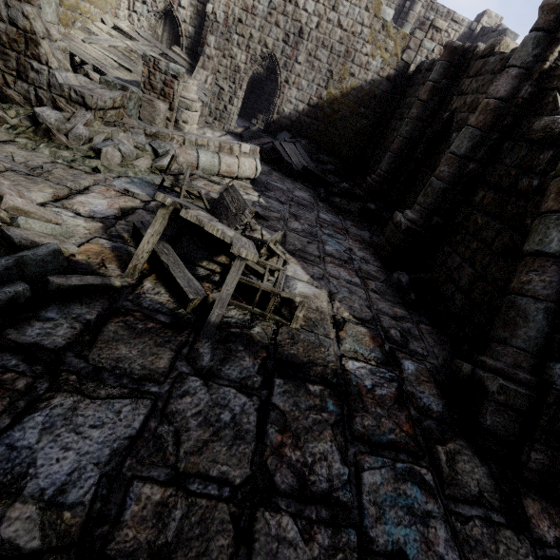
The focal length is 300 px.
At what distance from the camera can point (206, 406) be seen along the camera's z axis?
290 cm

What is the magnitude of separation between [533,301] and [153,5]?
18.4m

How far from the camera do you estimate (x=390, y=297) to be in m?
6.52

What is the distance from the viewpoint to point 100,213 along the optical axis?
4918mm

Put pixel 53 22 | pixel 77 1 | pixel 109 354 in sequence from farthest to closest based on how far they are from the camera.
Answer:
1. pixel 77 1
2. pixel 53 22
3. pixel 109 354

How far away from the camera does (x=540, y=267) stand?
4.05 meters

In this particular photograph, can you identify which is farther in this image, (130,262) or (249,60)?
(249,60)

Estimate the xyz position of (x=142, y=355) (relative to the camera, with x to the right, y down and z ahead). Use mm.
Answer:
(-1380, 748, 3082)

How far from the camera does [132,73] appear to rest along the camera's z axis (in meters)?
11.9

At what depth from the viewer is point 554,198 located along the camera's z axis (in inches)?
164

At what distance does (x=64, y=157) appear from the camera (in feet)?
19.6

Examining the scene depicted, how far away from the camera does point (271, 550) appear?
222cm

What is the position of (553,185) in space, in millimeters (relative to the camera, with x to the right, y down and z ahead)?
(3921, -1351, 4279)

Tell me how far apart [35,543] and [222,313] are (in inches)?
90.3

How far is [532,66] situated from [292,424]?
7.98m

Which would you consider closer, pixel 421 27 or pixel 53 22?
pixel 53 22

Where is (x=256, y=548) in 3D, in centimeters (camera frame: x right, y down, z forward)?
(-17, 188, 219)

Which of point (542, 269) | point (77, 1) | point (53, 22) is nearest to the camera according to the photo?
point (542, 269)

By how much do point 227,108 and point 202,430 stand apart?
16316mm

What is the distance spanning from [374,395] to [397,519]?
1.30m

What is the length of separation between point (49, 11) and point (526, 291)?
1524cm

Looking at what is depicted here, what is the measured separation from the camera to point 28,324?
114 inches

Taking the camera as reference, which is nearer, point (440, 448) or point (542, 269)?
point (440, 448)
